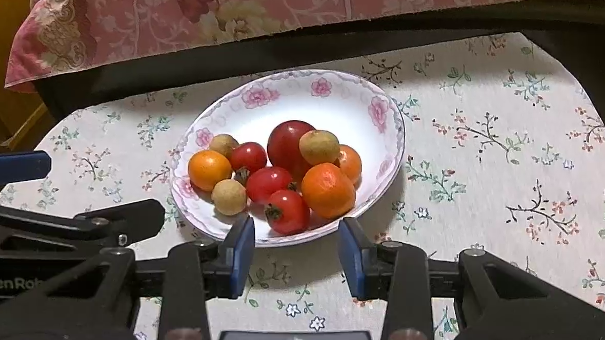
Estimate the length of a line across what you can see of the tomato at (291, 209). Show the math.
Real size: about 2.6 cm
Opposite edges: (268, 222), (305, 203)
Size in the image = sqrt((305 - 268)^2 + (222 - 203)^2) = 42 px
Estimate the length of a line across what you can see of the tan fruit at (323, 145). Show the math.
Real size: about 2.6 cm
Opposite edges: (300, 149), (338, 144)
Size in the image = sqrt((338 - 300)^2 + (149 - 144)^2) = 38 px
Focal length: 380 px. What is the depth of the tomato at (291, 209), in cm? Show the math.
Depth = focal length * real size / size in the image = 380 * 2.6 / 42 = 23.5 cm
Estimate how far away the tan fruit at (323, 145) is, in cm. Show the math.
Depth = focal length * real size / size in the image = 380 * 2.6 / 38 = 26.0 cm
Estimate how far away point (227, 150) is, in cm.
30.7
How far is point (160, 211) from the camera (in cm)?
17.6
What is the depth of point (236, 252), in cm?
11.0
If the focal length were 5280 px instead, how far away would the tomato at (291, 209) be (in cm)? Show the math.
Depth = focal length * real size / size in the image = 5280 * 2.6 / 42 = 326.9 cm
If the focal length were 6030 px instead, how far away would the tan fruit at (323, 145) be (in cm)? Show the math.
Depth = focal length * real size / size in the image = 6030 * 2.6 / 38 = 412.6 cm
